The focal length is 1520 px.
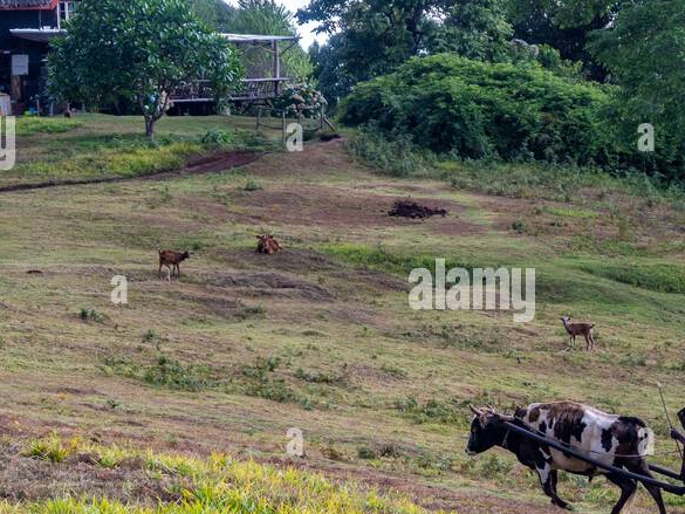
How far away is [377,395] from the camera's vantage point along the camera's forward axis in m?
25.6

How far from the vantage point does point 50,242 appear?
37.9m

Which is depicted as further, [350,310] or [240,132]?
[240,132]

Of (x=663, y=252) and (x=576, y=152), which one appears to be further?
(x=576, y=152)

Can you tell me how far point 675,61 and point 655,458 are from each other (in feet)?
49.8

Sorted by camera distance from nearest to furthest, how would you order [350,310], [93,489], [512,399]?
[93,489] → [512,399] → [350,310]

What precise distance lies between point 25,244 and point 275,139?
18091 mm

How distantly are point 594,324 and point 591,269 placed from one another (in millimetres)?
5868

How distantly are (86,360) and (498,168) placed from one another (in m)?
29.1

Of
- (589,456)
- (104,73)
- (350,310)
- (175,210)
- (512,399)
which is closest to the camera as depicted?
(589,456)

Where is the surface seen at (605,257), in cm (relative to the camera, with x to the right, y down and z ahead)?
(718, -1, 4108)

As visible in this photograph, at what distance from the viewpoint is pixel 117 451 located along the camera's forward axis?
1721 cm

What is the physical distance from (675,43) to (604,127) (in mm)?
7433

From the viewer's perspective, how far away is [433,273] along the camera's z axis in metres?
37.2

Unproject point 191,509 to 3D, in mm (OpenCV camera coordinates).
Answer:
(-1426, 2392, 14403)

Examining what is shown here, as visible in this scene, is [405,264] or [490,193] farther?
[490,193]

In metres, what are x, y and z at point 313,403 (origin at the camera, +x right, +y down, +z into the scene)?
(-0.48, 2.38, 24.72)

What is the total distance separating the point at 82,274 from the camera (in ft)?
111

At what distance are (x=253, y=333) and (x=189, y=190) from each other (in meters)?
15.2

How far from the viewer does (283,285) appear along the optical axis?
3495cm

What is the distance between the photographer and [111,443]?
18658 millimetres

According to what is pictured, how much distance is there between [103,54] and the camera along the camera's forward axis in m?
51.5

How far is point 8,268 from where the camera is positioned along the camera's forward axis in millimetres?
33874
